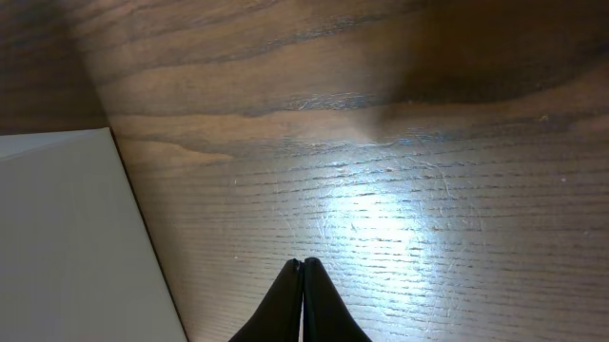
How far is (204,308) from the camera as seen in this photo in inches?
8.63

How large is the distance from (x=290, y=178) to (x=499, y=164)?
0.086 metres

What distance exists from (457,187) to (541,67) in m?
0.049

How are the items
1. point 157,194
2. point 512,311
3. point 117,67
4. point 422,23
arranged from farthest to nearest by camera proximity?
point 157,194 → point 117,67 → point 512,311 → point 422,23

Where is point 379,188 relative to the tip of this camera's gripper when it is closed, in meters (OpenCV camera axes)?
(0.034, -0.027, 0.039)

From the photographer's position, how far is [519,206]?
11.5 centimetres

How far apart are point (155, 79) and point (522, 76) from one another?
0.522 ft

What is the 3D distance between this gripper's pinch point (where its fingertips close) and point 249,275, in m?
0.102

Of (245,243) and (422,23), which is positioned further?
(245,243)

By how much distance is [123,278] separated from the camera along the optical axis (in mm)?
187

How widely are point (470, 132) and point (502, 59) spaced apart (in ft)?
0.085

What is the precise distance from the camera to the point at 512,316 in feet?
0.435

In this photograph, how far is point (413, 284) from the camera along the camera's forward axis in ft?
0.477

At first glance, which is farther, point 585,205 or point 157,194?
point 157,194

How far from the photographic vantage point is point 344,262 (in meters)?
0.156

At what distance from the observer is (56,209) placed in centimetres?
15.0

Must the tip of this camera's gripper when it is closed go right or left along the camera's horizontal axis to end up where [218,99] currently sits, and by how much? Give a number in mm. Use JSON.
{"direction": "left", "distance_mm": 40}

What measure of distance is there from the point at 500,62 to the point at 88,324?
0.742 feet

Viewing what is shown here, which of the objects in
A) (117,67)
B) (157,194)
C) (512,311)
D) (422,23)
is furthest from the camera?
(157,194)

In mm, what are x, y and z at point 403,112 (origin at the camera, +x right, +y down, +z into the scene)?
(39, -22, 118)

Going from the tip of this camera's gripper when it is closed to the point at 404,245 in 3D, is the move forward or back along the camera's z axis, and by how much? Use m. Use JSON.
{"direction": "forward", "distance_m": 0.045}

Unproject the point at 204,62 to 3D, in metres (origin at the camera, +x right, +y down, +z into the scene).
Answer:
(-0.045, -0.050, 0.143)

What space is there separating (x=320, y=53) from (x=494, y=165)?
0.078m

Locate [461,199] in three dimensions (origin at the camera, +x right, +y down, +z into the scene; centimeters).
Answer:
(6.4, 1.2, 12.2)

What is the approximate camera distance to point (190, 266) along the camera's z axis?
0.677ft

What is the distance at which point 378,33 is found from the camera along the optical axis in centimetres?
11.1

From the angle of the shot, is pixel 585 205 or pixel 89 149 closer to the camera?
pixel 585 205
